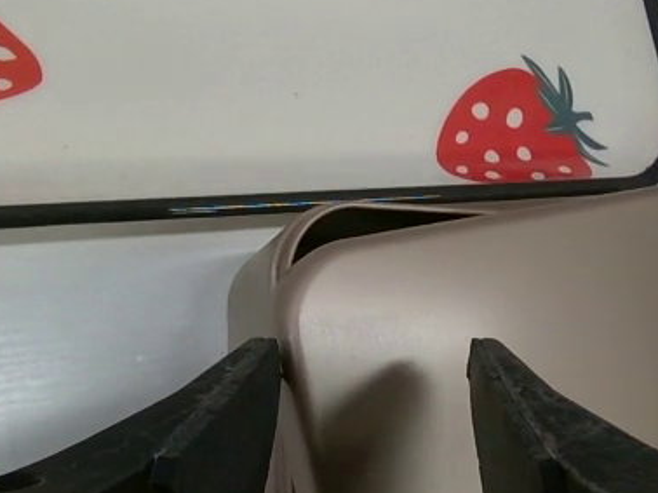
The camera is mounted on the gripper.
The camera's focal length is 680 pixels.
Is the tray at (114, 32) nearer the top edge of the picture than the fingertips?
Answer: Yes.
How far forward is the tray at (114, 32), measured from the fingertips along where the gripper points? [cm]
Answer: Roughly 11.5 centimeters.
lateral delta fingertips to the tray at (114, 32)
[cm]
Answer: Left 8.5 centimeters.
